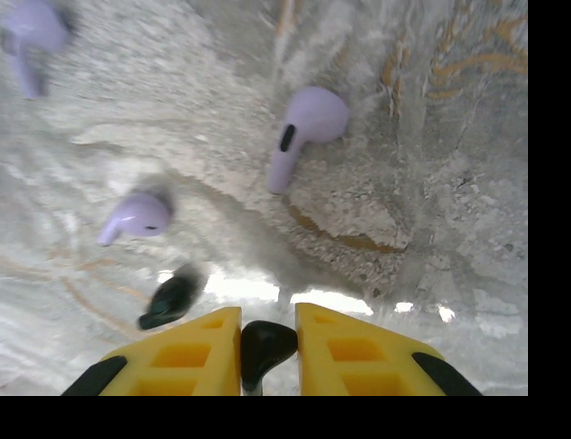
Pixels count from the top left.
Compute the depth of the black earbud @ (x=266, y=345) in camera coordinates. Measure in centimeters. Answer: Around 8.7 centimetres.
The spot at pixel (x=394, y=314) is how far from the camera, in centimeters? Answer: The spot at pixel (x=394, y=314) sits about 10.2 centimetres away.
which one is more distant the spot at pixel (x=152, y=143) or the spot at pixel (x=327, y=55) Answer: The spot at pixel (x=152, y=143) is more distant.
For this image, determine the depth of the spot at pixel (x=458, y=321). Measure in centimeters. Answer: Its depth is about 9.8 centimetres.
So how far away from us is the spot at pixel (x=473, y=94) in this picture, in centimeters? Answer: Looks like 8.2 centimetres.
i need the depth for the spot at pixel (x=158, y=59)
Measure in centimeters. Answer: Somewhere near 10.2 centimetres.
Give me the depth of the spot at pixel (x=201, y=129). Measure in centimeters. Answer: That's 10.4 centimetres.
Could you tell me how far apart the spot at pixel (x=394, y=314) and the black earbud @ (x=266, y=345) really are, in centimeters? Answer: Close to 4.4 centimetres.
